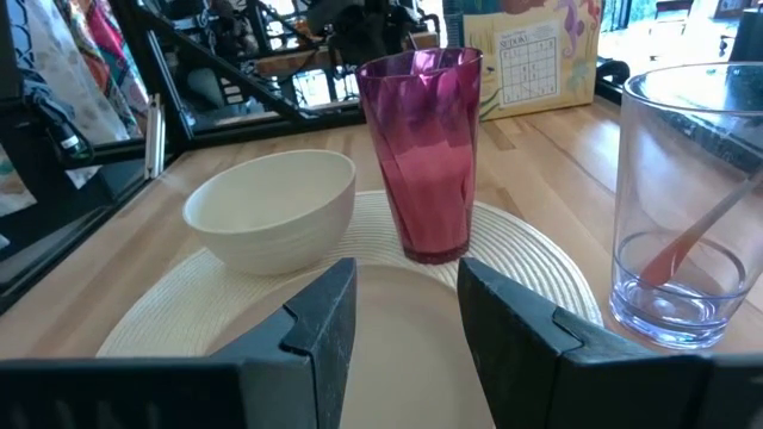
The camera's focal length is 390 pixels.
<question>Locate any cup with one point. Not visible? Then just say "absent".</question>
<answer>[426, 155]</answer>
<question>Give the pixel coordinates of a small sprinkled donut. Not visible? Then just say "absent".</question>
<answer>absent</answer>
